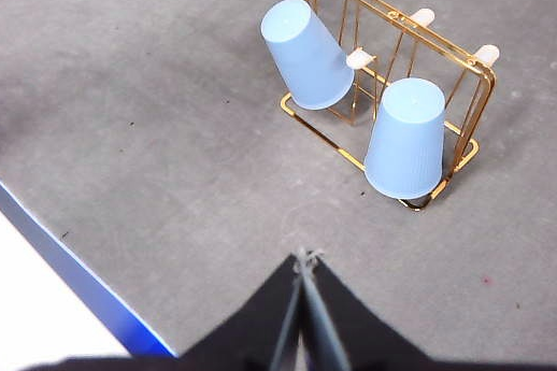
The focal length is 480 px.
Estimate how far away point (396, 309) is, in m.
0.482
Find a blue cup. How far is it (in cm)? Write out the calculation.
Pixel: (310, 59)
Edges: (277, 68), (334, 39)
Size in the image = √((334 - 277)² + (68 - 39)²) = 64 px
Actual size ≈ 6.3 cm
Distance = focal length × actual size / size in the image = 480 × 6.3 / 64 = 47.2 cm
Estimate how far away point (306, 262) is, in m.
0.121
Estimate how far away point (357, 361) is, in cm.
7.7
